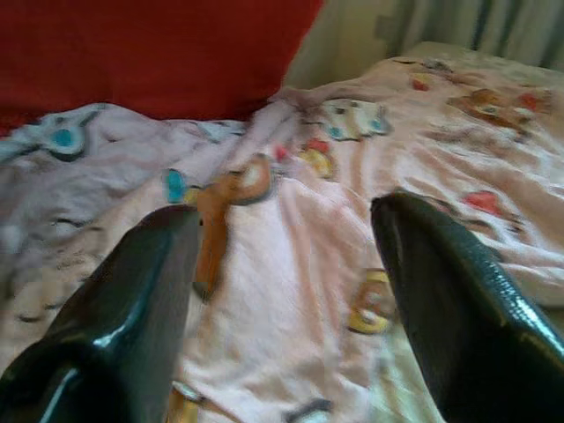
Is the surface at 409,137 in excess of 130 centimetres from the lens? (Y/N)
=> N
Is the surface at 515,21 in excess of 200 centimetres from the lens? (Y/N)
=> N
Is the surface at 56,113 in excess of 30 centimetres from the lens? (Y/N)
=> Y
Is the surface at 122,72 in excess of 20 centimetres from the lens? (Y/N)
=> Y
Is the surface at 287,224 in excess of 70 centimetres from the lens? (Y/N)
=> N
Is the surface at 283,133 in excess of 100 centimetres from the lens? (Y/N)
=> N
